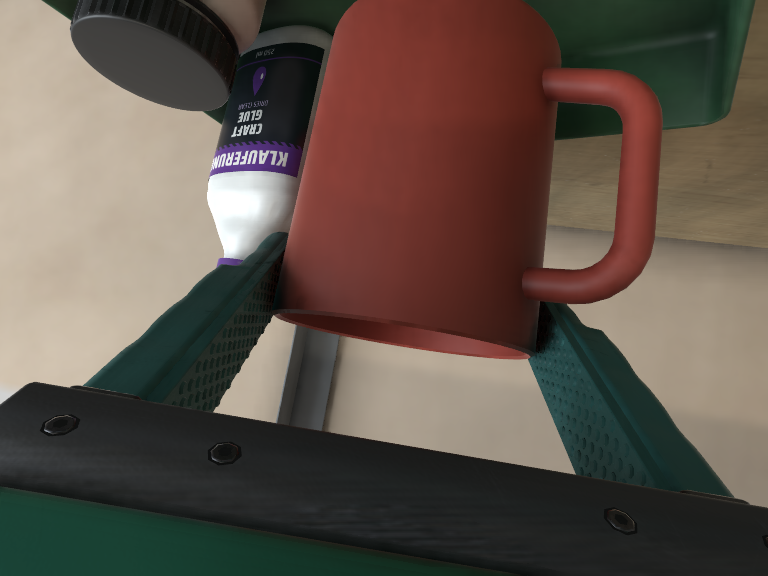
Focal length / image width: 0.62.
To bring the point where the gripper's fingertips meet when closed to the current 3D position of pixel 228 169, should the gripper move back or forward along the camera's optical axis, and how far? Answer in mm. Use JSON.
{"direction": "forward", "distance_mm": 47}

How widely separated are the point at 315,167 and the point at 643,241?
10.6 cm

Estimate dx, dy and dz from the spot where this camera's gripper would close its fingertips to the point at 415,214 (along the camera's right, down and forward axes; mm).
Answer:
(-1, -19, -63)

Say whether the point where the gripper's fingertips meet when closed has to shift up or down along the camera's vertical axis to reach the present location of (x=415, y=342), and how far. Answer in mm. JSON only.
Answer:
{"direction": "down", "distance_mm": 29}

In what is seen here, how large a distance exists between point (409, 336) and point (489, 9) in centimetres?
13.9

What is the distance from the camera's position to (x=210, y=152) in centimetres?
59.3

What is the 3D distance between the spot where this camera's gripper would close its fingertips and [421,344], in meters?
0.040

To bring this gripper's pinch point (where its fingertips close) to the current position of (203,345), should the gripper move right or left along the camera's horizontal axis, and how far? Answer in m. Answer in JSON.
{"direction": "left", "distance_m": 0.053}

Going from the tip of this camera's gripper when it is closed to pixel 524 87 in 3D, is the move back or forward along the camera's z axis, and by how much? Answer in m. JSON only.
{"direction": "back", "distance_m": 0.046}

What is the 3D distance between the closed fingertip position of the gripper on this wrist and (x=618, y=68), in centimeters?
15.4

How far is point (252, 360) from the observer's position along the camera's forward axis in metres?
0.529

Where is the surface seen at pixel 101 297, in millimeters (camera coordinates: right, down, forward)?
(-335, 11, 573)

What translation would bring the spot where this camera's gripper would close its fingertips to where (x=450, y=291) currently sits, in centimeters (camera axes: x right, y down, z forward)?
(0.9, 0.4, -6.7)

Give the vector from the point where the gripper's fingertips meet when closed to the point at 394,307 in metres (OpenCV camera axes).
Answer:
(-0.007, 0.009, -0.069)

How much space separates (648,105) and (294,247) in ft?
0.390

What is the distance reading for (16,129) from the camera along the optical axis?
0.646 meters

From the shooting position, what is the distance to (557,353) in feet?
0.510

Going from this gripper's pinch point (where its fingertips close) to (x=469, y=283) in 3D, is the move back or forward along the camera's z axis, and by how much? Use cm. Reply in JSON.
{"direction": "back", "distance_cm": 6.4}

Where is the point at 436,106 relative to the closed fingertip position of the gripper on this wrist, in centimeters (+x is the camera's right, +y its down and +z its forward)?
(0.6, -5.4, -5.6)

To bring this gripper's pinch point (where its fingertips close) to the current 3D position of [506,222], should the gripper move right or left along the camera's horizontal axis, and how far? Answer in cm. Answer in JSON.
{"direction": "right", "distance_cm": 2.8}
